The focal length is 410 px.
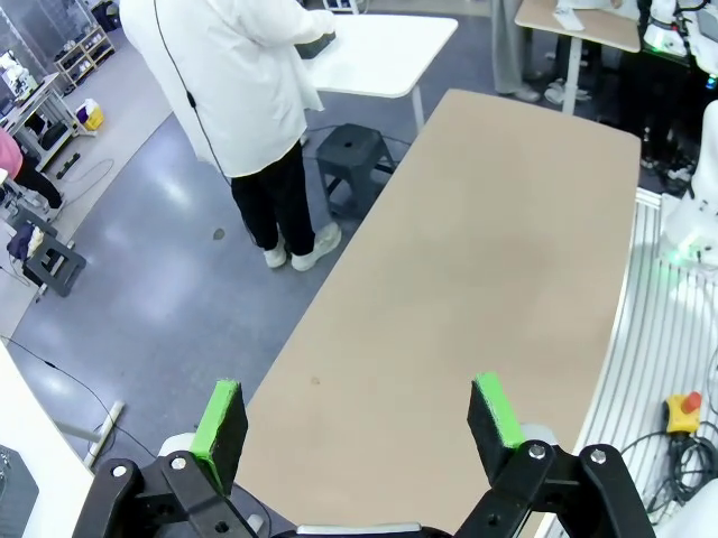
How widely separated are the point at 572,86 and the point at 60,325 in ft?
11.362

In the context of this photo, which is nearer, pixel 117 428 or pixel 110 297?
pixel 117 428

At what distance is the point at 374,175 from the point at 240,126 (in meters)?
1.118

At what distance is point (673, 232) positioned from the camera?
2.774 feet

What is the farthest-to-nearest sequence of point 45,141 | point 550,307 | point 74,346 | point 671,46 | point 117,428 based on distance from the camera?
point 45,141 → point 74,346 → point 117,428 → point 671,46 → point 550,307

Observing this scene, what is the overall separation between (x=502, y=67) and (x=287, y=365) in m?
2.268

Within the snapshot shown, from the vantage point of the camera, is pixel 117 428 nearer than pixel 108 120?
Yes

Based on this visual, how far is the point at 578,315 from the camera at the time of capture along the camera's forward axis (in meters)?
0.719

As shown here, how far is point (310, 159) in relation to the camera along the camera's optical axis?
2487mm

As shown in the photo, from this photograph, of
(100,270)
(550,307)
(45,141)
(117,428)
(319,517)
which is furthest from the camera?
(45,141)

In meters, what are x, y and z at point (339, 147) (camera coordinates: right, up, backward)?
(-0.087, 0.604, -1.831)

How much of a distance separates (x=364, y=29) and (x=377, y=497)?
1659mm

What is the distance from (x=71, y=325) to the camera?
89.81 inches

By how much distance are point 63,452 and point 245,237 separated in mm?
1608

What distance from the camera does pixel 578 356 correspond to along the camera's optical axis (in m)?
0.679

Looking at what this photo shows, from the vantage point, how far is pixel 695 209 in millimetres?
742

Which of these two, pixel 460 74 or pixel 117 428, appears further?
pixel 460 74

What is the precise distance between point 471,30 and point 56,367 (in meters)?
4.045

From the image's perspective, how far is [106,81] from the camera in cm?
458.7

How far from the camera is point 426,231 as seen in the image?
0.899 m

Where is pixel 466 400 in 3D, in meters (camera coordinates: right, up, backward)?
(0.195, -0.224, -0.694)

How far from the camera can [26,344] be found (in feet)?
7.623

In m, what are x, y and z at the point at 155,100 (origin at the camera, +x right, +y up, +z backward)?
(-2.132, 1.860, -3.633)
